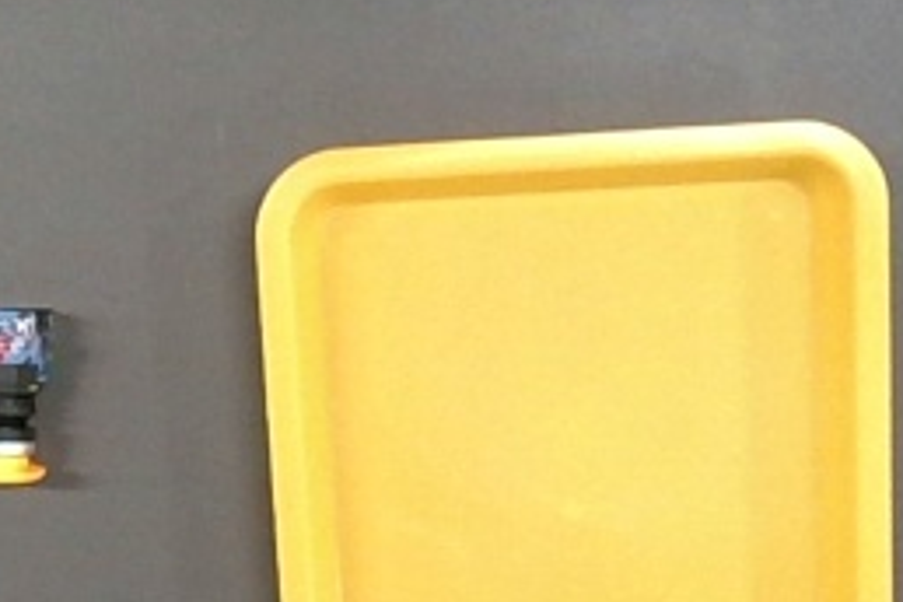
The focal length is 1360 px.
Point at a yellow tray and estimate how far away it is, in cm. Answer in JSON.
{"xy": [582, 365], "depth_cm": 60.2}
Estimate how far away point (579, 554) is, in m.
0.614
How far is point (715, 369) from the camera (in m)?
0.598
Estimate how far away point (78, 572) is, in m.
0.633
